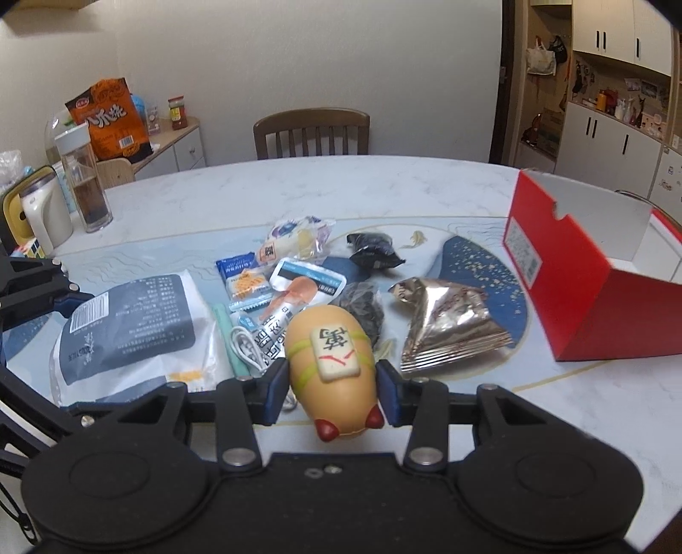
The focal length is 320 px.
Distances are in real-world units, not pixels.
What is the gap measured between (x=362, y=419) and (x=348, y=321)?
0.154ft

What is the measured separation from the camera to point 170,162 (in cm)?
85.8

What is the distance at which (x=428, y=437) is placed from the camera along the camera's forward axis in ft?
0.210

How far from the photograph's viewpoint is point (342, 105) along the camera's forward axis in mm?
1118

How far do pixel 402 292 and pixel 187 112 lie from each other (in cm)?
126.4

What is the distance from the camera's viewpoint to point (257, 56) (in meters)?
0.947

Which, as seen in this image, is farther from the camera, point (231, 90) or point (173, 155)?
point (231, 90)

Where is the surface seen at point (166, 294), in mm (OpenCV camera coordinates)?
(-97, 2, 165)

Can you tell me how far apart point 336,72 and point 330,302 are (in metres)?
1.145

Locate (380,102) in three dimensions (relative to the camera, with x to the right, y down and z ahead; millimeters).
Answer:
(187, -766, 1118)

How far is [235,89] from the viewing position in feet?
3.369

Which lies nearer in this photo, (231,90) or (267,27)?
(267,27)

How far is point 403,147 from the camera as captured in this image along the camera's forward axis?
1.246 metres

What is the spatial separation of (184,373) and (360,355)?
3.64 inches

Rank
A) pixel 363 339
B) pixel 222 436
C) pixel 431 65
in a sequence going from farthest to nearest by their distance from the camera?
1. pixel 431 65
2. pixel 363 339
3. pixel 222 436

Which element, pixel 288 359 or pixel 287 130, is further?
pixel 287 130

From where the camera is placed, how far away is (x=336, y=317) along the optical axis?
152 mm

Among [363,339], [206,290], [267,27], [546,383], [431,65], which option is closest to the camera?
[363,339]

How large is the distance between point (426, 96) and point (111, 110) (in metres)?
1.150

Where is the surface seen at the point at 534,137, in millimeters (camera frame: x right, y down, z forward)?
(1854, -1430, 2263)

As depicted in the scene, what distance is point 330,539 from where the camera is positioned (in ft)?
0.117

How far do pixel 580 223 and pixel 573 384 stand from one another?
260 millimetres

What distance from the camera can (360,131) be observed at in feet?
3.740
